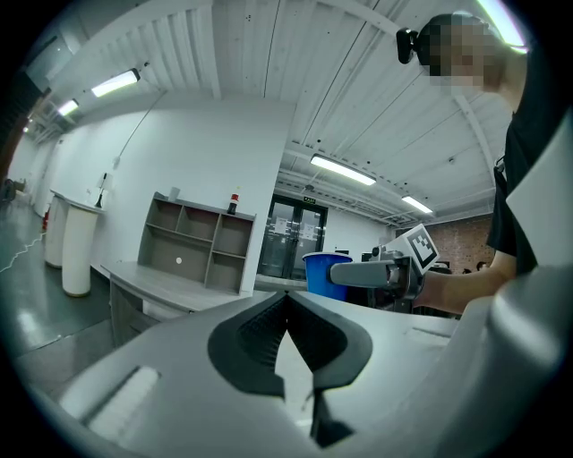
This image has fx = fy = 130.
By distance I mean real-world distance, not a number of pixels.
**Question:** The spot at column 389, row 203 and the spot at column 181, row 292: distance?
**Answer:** ~4.7 meters

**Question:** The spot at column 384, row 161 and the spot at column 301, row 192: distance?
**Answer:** ~2.2 meters

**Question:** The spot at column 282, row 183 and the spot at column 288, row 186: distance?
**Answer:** ~0.2 meters

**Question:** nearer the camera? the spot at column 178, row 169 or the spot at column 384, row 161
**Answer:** the spot at column 178, row 169

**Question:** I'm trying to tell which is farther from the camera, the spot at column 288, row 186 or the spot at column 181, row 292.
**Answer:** the spot at column 288, row 186

